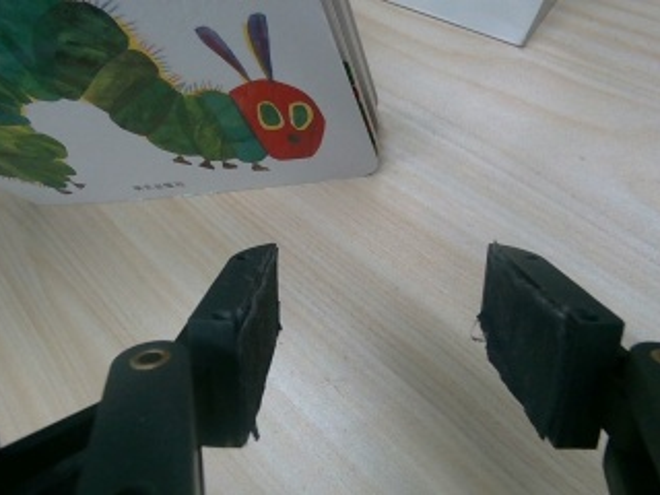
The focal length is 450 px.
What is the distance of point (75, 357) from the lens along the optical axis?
7.65 inches

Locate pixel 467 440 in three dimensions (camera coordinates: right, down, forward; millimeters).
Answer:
(44, 61, 141)

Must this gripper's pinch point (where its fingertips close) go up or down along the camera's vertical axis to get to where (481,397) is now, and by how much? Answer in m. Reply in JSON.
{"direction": "down", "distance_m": 0.042}

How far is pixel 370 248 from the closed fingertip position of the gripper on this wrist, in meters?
0.060

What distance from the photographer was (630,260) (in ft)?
0.471

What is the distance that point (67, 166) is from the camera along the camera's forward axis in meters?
0.187

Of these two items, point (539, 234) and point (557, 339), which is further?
point (539, 234)

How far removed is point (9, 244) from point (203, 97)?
0.510 feet

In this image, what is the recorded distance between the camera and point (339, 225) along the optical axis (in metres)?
0.178

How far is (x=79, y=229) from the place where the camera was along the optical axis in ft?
0.714

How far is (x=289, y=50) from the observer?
4.87 inches

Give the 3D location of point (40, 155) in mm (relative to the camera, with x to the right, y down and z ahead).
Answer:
(-116, -37, 182)

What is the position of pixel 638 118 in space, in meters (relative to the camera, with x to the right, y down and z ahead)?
(0.111, -0.046, 0.157)

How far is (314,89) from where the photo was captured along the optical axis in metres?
0.137

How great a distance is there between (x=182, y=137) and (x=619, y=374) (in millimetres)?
149

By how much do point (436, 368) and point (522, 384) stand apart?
0.228ft

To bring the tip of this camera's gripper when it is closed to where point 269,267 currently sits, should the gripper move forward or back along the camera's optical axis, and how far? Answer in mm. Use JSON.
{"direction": "back", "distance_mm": 19}

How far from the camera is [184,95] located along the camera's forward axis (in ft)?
0.470

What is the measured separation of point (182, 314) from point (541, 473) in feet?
0.462

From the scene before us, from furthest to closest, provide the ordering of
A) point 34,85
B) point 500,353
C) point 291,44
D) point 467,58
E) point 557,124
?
1. point 467,58
2. point 557,124
3. point 34,85
4. point 291,44
5. point 500,353

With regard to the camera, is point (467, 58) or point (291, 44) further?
point (467, 58)

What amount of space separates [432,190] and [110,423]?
141mm

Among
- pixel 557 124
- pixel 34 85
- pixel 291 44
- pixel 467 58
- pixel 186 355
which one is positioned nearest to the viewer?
pixel 186 355

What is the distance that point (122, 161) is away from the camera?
182mm

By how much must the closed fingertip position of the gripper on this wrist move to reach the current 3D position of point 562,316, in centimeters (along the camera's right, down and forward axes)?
(2.5, 0.5, -4.2)

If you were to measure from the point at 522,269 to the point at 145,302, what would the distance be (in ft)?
0.523

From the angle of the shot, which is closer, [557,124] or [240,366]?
[240,366]
